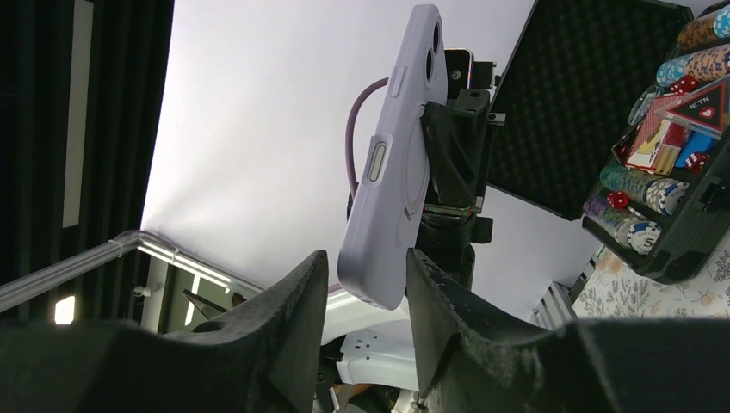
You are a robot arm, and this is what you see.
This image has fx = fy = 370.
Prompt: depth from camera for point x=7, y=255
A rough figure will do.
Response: 176 cm

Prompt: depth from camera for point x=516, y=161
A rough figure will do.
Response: 63 cm

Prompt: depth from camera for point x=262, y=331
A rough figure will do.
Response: 7 cm

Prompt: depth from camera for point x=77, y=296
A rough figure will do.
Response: 229 cm

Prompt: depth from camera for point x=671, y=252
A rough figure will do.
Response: 39 cm

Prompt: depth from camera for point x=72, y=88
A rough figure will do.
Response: 173 cm

